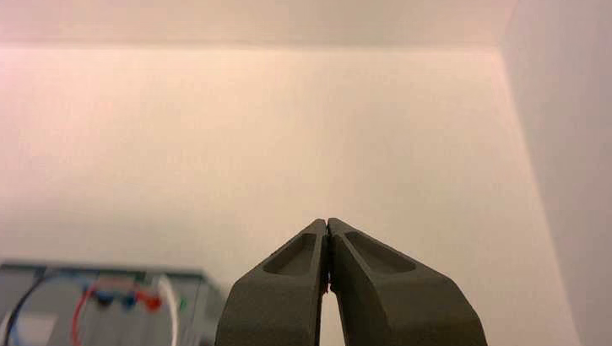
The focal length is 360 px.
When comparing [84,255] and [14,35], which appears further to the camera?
[14,35]

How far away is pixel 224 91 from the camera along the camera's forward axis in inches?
22.16

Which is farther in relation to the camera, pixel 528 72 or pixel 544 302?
pixel 528 72

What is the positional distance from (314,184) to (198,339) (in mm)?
235

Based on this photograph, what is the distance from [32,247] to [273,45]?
448mm

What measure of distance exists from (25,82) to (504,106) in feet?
2.502

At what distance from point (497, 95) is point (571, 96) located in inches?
5.46

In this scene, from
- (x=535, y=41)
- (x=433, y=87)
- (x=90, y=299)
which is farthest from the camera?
(x=433, y=87)

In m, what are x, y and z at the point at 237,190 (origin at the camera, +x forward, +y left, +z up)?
(0.472, 0.090, -0.023)

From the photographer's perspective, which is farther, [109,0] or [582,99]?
[109,0]

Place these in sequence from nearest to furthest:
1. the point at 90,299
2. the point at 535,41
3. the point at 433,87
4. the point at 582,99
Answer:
the point at 90,299 < the point at 582,99 < the point at 535,41 < the point at 433,87

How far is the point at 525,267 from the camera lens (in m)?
0.407

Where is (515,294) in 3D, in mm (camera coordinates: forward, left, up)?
(393, -231, -134)

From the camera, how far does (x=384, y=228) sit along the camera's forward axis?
1.437 feet

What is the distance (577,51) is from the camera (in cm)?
38.9

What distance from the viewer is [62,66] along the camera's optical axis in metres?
0.608

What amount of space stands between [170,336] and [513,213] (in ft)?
1.332

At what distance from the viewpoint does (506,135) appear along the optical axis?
0.500m

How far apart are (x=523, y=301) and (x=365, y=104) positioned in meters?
0.323

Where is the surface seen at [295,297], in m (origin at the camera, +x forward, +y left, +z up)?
(0.061, 0.002, -0.021)

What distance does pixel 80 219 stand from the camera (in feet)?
1.505

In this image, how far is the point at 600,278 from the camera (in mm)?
355

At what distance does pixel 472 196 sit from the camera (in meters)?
0.455
